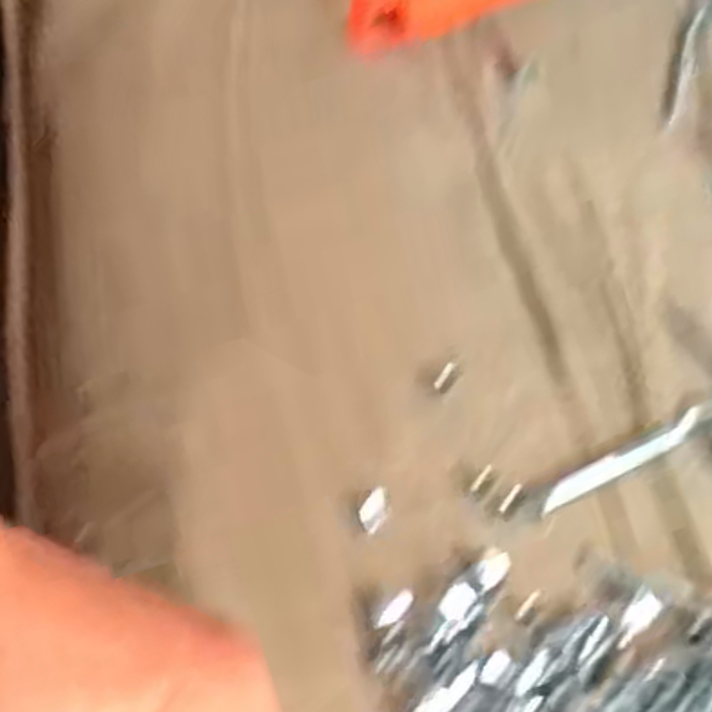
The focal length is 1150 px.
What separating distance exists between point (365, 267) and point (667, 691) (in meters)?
0.160

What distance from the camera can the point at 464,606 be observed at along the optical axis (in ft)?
1.105

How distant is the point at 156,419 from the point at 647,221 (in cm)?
19.2

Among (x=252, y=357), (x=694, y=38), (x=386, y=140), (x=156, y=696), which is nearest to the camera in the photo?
(x=156, y=696)

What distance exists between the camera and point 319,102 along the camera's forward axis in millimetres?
408

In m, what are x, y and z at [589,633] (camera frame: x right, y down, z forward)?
(0.069, 0.082, 0.343)

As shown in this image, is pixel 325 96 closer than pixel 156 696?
No

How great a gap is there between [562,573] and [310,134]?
0.558 feet

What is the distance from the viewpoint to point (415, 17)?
1.400ft

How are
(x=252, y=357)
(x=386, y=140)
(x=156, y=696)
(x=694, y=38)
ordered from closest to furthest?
(x=156, y=696) → (x=252, y=357) → (x=386, y=140) → (x=694, y=38)

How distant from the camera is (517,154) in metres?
0.419

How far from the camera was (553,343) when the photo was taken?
0.390 metres

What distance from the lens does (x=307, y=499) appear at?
355 mm

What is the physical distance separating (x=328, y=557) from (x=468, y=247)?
4.67 inches

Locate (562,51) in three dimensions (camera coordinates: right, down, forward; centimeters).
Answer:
(7.8, -11.5, 44.0)

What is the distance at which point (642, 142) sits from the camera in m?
0.437

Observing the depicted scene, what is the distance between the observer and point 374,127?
40.9 cm

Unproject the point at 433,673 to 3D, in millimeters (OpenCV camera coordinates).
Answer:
(22, 91, 330)

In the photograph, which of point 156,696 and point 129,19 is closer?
point 156,696

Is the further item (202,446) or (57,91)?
(57,91)

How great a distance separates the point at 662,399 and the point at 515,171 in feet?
0.317

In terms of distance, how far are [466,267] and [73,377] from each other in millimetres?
136

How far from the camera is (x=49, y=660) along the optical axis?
0.218m
